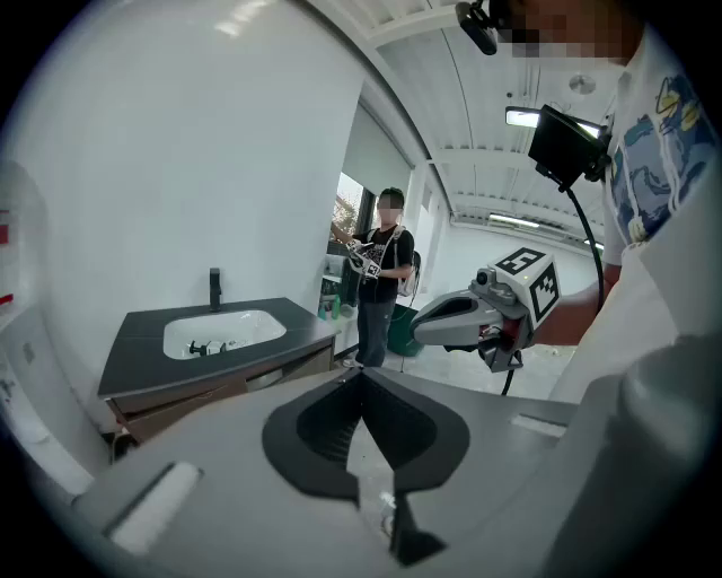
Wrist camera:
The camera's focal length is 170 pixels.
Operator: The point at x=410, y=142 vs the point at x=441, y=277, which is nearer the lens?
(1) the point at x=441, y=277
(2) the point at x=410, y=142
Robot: (2) the point at x=410, y=142
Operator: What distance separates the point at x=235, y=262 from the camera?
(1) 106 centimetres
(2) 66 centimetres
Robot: (2) 66 centimetres
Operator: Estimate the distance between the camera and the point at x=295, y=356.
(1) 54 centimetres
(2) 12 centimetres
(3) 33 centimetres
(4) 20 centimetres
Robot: (1) 54 centimetres
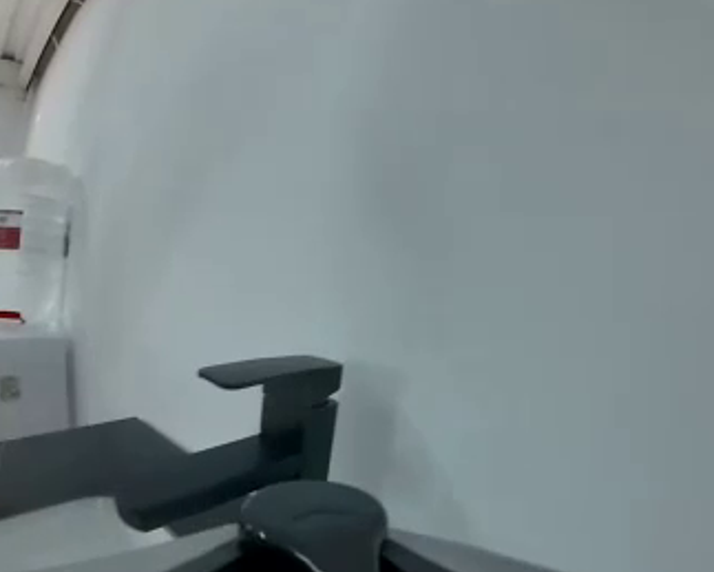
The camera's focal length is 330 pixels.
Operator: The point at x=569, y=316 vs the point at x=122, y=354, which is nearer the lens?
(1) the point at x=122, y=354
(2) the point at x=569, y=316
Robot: (2) the point at x=569, y=316
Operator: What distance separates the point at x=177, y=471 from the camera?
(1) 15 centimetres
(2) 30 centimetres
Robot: (1) 15 centimetres
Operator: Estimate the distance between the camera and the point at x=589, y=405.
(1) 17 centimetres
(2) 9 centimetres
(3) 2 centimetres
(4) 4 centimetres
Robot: (1) 17 centimetres
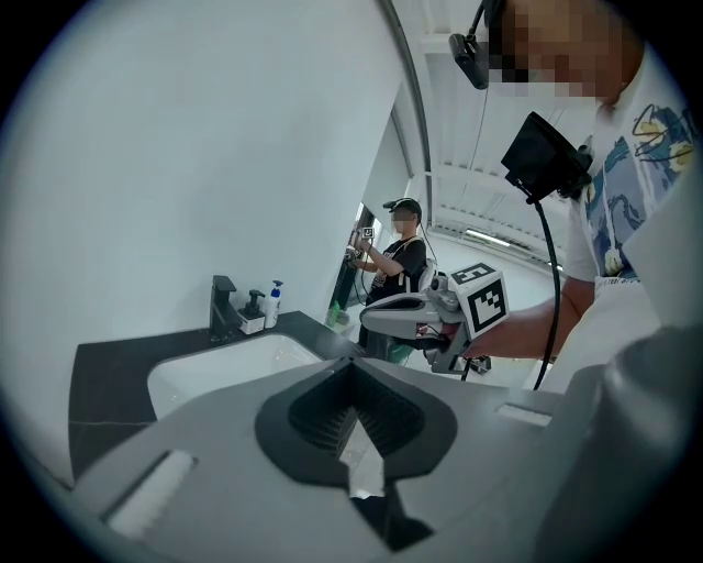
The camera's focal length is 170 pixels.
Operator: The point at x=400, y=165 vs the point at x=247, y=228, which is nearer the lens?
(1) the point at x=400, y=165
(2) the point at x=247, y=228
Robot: (2) the point at x=247, y=228
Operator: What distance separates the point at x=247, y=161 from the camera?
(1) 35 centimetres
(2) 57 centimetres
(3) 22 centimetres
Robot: (1) 35 centimetres
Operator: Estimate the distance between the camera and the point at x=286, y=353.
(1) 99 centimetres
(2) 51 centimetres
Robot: (2) 51 centimetres
